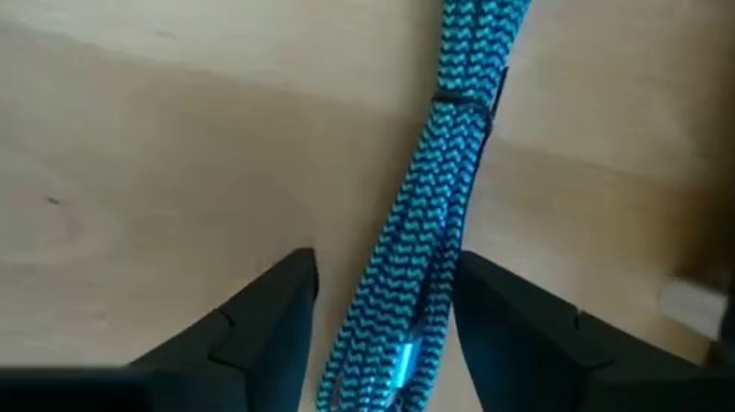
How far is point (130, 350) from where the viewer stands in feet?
0.334

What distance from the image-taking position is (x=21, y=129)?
0.290 ft

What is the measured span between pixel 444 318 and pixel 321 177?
4.1 centimetres

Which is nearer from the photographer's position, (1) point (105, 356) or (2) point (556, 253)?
(1) point (105, 356)

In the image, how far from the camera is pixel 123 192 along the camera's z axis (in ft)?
0.313

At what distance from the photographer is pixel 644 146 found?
125 millimetres

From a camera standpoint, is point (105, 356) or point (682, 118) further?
point (682, 118)

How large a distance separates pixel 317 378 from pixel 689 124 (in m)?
0.114

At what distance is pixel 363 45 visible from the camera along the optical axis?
0.334 feet

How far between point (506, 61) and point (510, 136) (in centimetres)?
2.1

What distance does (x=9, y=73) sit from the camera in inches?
3.39

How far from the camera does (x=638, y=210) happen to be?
0.420ft

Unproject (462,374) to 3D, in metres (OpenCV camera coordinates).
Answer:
(0.024, 0.043, 0.124)

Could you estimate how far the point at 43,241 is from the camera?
3.67 inches

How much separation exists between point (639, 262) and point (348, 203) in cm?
8.1

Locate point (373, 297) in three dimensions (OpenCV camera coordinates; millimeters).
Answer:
(1, 19, 102)
